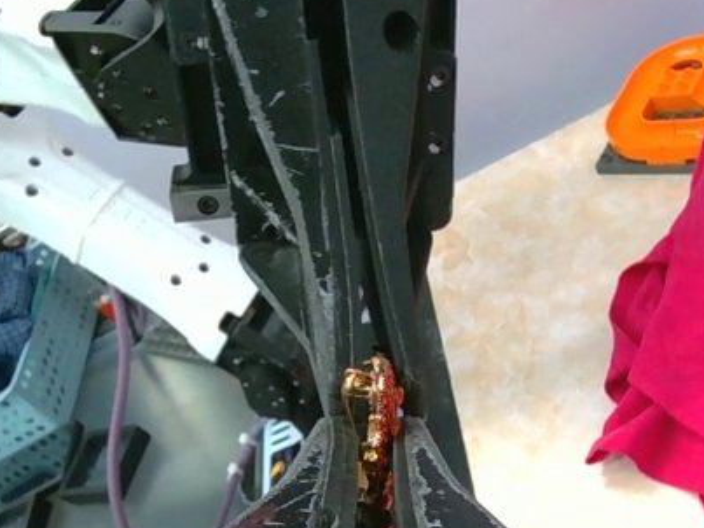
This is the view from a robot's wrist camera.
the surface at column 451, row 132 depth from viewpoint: 201 mm
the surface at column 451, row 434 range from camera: 538 mm
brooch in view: true
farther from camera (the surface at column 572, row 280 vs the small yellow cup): not in view
